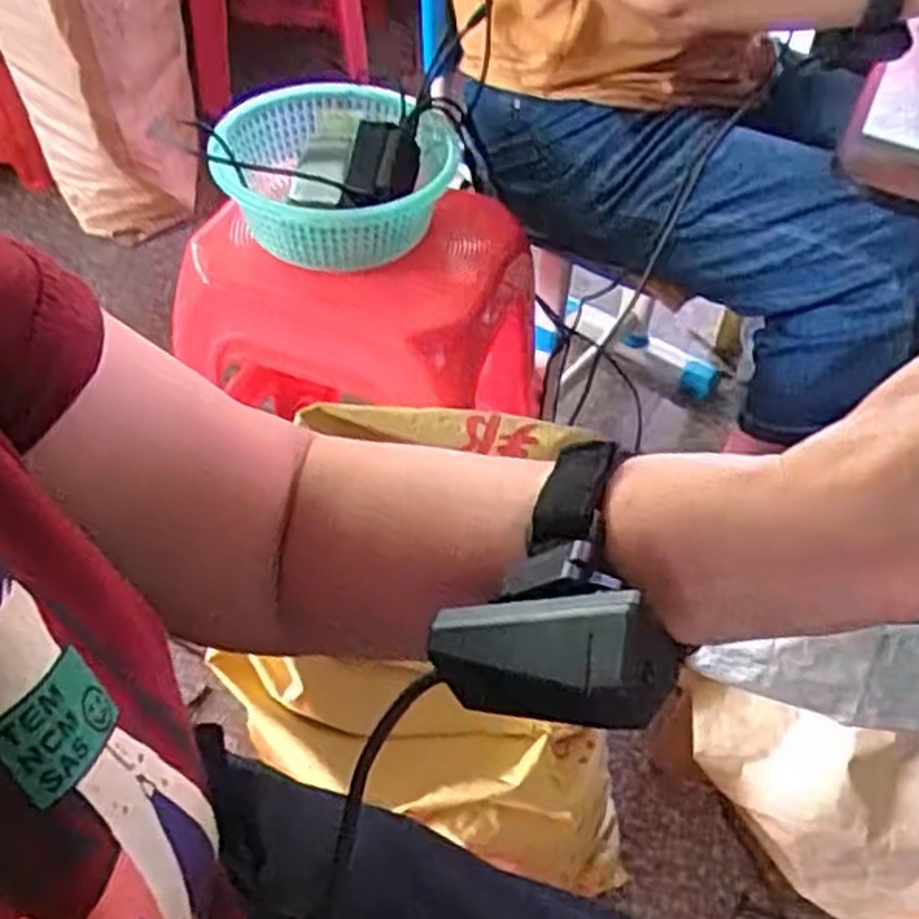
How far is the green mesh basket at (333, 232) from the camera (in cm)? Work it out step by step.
Endpoints: (207, 164), (460, 164)
Physical size ≈ 26.0 cm
Size in the image = 460 − 207 = 253 px
Focal length ≈ 920 px
Distance from the camera = focal length × physical size / size in the image = 920 × 26.0 / 253 = 94.5 cm
